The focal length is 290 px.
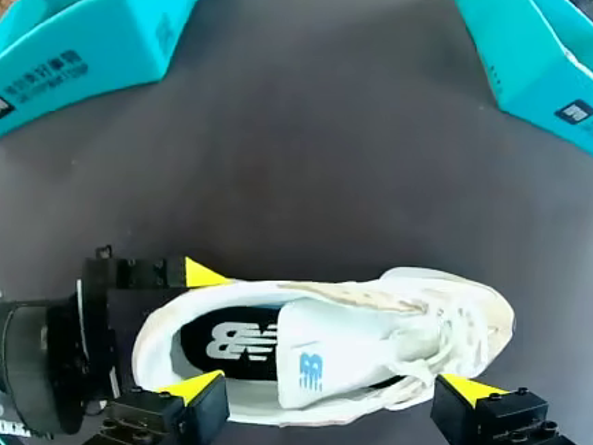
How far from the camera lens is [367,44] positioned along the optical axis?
0.298 metres

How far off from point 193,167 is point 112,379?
190mm

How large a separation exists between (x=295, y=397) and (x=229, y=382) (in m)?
0.062

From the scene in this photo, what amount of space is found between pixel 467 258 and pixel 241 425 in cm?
27.2

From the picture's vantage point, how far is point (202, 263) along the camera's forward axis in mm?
238

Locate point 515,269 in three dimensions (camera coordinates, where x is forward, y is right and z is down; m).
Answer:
(0.252, 0.244, 0.042)

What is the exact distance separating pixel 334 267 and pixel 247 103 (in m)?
0.182

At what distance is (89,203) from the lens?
9.60 inches

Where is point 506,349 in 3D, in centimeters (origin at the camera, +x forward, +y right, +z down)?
(23.2, 23.0, 13.2)

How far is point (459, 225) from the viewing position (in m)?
0.257

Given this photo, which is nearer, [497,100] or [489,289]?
[489,289]

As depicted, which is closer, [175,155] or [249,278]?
[249,278]

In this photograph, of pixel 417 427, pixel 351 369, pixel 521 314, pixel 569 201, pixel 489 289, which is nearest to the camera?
pixel 351 369

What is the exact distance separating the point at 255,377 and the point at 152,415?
13.9 centimetres

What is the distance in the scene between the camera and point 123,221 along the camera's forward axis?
0.793ft

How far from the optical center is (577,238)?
26.8 cm

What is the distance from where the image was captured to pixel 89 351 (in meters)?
0.142

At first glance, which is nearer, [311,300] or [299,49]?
[311,300]

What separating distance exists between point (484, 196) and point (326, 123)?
0.605 ft

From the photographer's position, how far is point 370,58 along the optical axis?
0.293 m

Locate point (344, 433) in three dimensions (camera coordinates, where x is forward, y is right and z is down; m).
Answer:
(0.210, 0.040, 0.191)

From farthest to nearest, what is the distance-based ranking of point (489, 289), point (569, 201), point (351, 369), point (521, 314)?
point (569, 201) → point (521, 314) → point (489, 289) → point (351, 369)

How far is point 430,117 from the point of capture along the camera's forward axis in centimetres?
28.1
